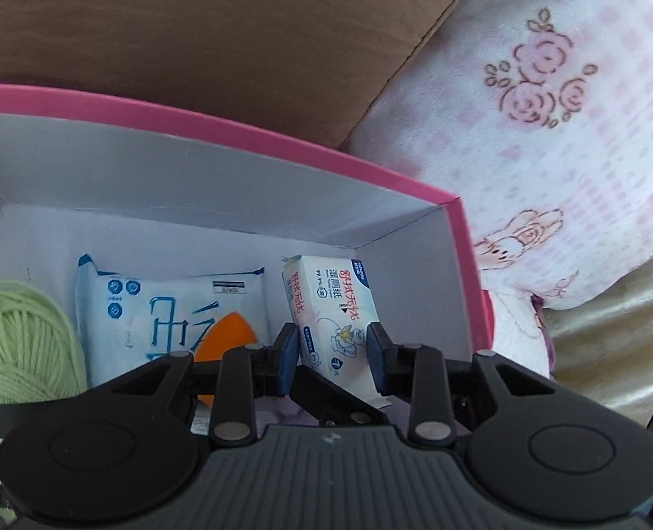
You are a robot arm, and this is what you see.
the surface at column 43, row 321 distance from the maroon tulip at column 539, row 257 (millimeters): maroon tulip not visible
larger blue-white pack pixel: column 167, row 308
